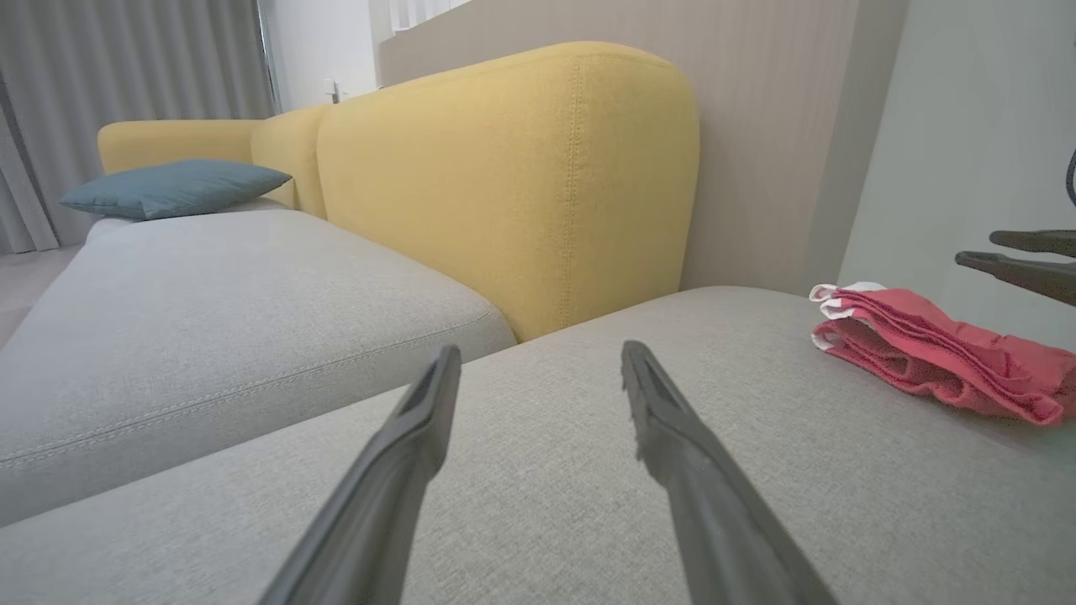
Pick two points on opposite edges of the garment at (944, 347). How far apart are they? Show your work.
Real span ≈ 5.3 cm
Edges: (926, 395), (954, 321)
Span in pixels = √((954 − 926)² + (395 − 321)²) = 79 px
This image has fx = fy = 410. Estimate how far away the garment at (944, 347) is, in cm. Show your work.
Distance = focal length × real span / span in pixels = 410 × 5.3 / 79 = 27.5 cm
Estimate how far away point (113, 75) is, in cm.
229.3
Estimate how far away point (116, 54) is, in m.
2.272
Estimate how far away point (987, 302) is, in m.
0.640
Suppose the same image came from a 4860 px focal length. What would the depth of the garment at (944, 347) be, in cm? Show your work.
Distance = focal length × real span / span in pixels = 4860 × 5.3 / 79 = 326.1 cm
